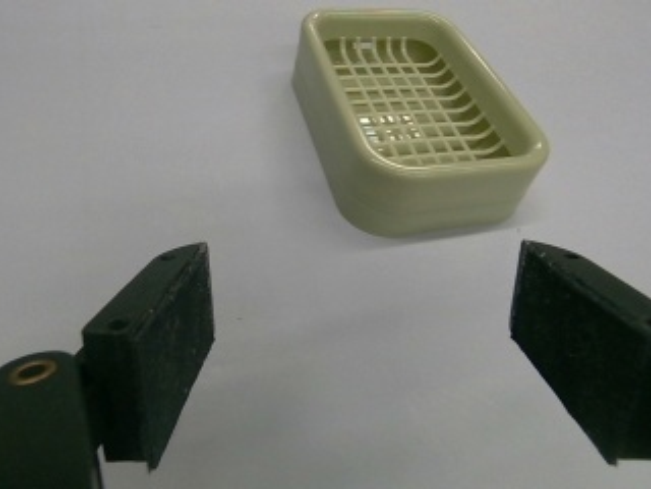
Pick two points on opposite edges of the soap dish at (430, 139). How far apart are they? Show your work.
True size ≈ 9.2 cm
Edges: (318, 148), (501, 81)
Size in the image = √((501 - 318)² + (148 - 81)²) = 195 px
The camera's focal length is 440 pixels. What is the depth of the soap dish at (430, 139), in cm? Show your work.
Depth = focal length · true size / size in the image = 440 · 9.2 / 195 = 20.8 cm
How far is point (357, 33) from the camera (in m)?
0.231
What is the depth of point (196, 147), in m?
0.197
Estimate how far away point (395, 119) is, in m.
0.202
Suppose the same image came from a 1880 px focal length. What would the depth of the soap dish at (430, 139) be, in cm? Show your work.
Depth = focal length · true size / size in the image = 1880 · 9.2 / 195 = 88.7 cm
